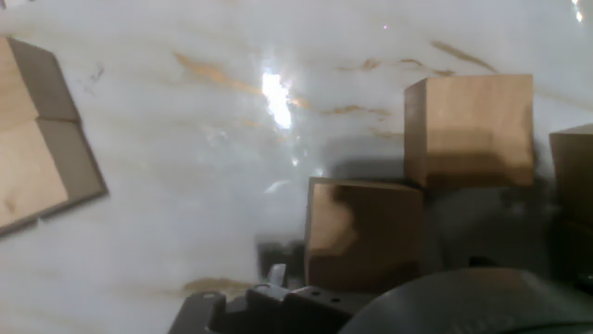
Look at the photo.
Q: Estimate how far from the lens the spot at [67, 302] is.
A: 28.7 centimetres
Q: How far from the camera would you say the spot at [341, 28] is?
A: 28.1 centimetres
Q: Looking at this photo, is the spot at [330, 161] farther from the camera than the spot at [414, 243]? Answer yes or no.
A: yes
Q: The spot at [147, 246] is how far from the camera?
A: 28.7 centimetres
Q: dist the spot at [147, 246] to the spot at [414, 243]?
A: 17.7 centimetres
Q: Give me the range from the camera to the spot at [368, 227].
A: 22.8 centimetres
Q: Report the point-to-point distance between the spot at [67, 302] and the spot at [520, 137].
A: 30.4 centimetres
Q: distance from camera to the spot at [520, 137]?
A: 22.7 centimetres
